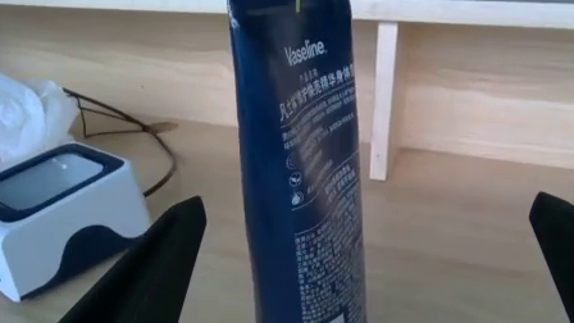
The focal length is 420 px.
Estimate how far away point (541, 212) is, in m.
0.117
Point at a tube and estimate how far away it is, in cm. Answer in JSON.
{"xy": [304, 187], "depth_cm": 14.2}
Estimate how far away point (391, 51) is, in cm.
38.2
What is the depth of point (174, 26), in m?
0.543
